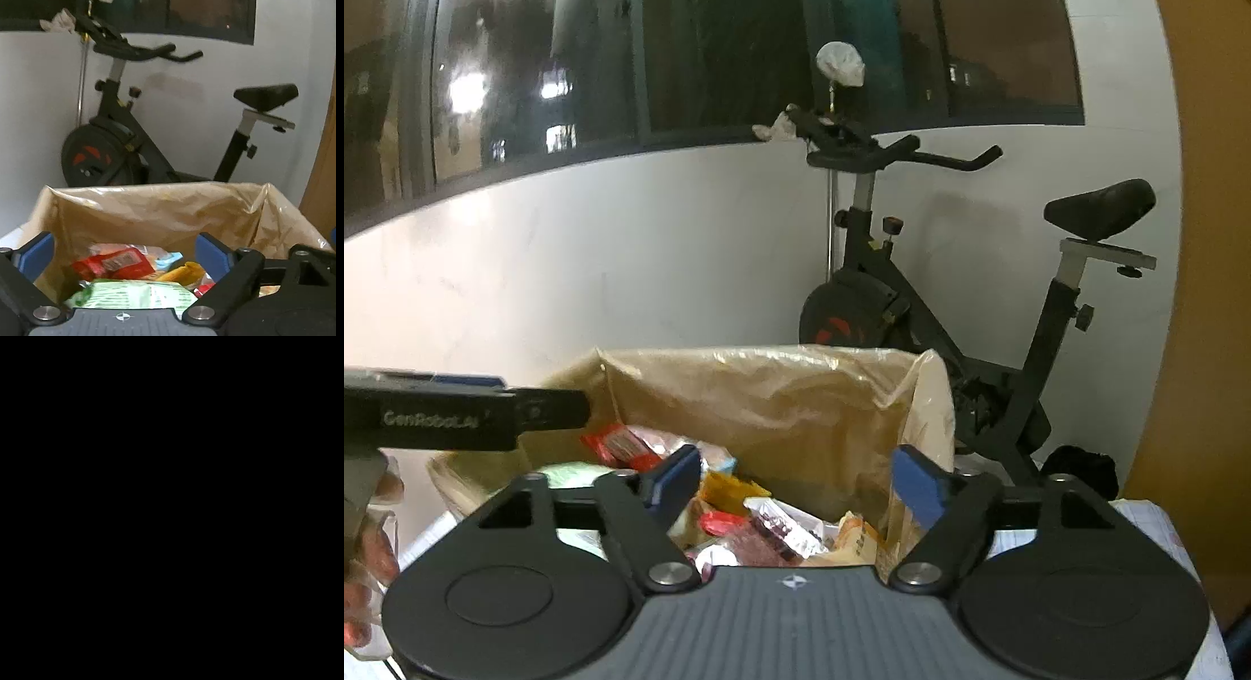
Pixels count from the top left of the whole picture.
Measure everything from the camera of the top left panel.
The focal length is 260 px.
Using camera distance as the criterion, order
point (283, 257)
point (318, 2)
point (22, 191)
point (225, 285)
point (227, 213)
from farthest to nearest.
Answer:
1. point (22, 191)
2. point (318, 2)
3. point (227, 213)
4. point (283, 257)
5. point (225, 285)

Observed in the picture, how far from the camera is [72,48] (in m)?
1.279

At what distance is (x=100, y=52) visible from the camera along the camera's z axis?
0.840 m

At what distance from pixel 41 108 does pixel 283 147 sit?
118.1 centimetres

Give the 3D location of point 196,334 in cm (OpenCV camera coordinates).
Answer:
(0.8, 3.9, 5.3)

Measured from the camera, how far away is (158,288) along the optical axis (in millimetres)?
214

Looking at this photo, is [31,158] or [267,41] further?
[31,158]

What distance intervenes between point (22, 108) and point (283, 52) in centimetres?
121.7

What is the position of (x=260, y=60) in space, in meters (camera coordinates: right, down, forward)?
(0.435, -0.480, 1.065)

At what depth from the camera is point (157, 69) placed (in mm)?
1266

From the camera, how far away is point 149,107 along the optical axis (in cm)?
135.5

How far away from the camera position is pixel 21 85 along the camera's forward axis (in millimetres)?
1025

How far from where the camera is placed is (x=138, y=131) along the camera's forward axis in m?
1.118

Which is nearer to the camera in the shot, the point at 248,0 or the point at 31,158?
the point at 248,0

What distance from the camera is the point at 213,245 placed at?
122 mm

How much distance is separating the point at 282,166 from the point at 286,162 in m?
0.027

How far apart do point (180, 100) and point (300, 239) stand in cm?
109.1

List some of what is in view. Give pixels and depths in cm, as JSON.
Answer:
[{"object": "red packet", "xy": [115, 262], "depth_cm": 24.6}, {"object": "green-and-white packet", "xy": [133, 296], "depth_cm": 20.2}, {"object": "cardboard box", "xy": [164, 213], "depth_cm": 31.8}, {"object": "yellow wrapper", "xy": [182, 271], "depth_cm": 27.7}, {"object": "exercise bike", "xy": [129, 143], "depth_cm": 111.1}]
